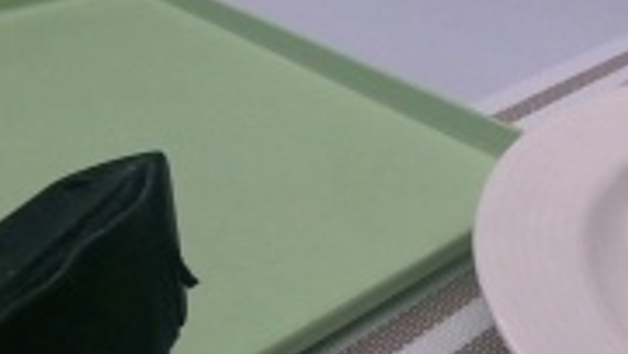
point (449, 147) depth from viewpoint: 298 mm
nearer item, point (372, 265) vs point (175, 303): point (175, 303)
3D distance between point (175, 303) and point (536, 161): 156 mm
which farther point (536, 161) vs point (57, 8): point (57, 8)
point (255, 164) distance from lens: 303 mm
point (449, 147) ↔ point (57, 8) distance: 303 mm
